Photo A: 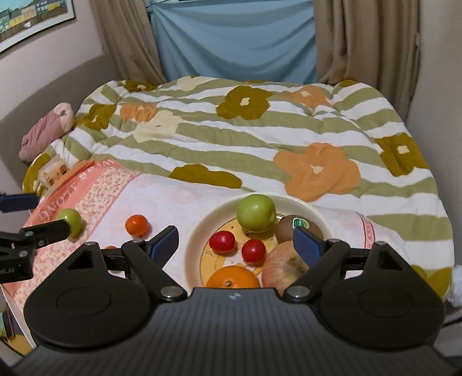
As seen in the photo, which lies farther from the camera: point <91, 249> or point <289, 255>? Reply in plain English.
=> Point <289, 255> is the farther one.
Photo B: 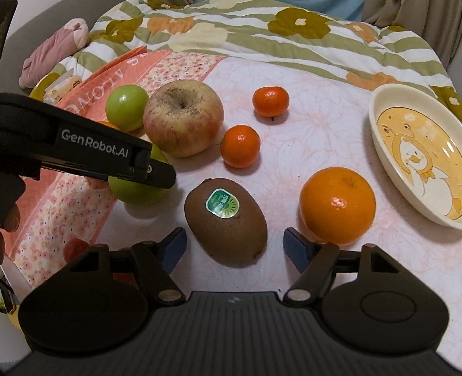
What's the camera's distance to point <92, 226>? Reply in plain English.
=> That's 0.182 m.
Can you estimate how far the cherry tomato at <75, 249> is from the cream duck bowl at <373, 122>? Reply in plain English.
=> I'd say 0.292 m.
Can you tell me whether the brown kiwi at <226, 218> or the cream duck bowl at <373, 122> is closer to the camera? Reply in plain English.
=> The brown kiwi.
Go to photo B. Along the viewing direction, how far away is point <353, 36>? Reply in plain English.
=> It's 0.564 m away.
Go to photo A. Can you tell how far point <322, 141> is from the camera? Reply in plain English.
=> About 0.705 m from the camera.
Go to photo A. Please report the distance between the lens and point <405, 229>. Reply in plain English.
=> 0.408 m from the camera.
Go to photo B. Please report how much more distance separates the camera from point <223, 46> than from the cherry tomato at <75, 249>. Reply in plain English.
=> By about 0.500 m.
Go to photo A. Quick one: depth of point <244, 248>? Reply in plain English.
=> The camera is 0.264 m from point <244, 248>.
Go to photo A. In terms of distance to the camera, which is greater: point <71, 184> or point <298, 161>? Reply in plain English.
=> My answer is point <298, 161>.
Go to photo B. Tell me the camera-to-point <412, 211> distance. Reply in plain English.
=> About 0.157 m.
